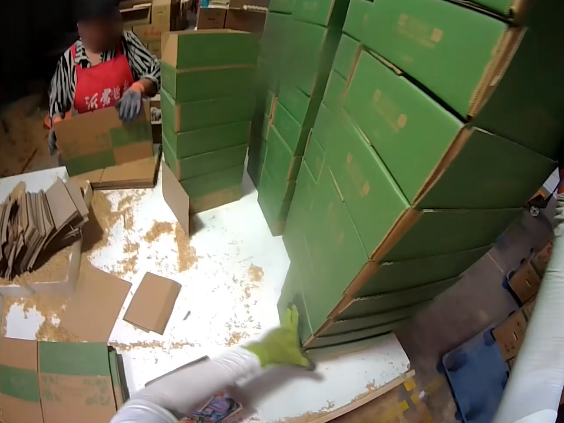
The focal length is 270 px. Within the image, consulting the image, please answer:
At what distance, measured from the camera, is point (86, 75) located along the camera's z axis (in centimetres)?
84.4

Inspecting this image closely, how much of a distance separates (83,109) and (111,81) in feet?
0.598

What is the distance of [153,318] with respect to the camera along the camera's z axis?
0.656 m

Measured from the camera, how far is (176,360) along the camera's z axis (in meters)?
0.596

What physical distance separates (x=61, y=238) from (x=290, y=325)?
2.417ft

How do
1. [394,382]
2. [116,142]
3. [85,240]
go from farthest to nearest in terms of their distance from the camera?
1. [116,142]
2. [85,240]
3. [394,382]

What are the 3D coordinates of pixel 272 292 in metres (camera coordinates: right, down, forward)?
(-0.032, 0.254, 0.809)

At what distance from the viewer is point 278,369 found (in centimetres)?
62.7

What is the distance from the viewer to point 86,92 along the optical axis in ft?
2.853

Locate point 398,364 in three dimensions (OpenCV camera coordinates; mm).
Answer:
(363, 490, 686)

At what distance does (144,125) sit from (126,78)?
0.289 metres

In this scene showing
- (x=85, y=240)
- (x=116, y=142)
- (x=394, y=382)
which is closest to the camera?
(x=394, y=382)

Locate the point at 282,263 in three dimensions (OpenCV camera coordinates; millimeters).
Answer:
(3, 177, 901)

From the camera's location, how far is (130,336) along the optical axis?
0.609 metres

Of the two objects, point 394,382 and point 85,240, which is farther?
point 85,240

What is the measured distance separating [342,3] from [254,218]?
0.798m

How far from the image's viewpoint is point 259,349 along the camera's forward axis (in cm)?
43.2

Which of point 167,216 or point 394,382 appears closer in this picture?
point 394,382

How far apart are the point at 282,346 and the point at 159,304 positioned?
1.431ft

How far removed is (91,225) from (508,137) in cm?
111.8

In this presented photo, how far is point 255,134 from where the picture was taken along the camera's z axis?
99.9cm

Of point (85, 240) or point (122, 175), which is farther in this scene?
point (122, 175)

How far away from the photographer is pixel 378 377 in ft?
2.129
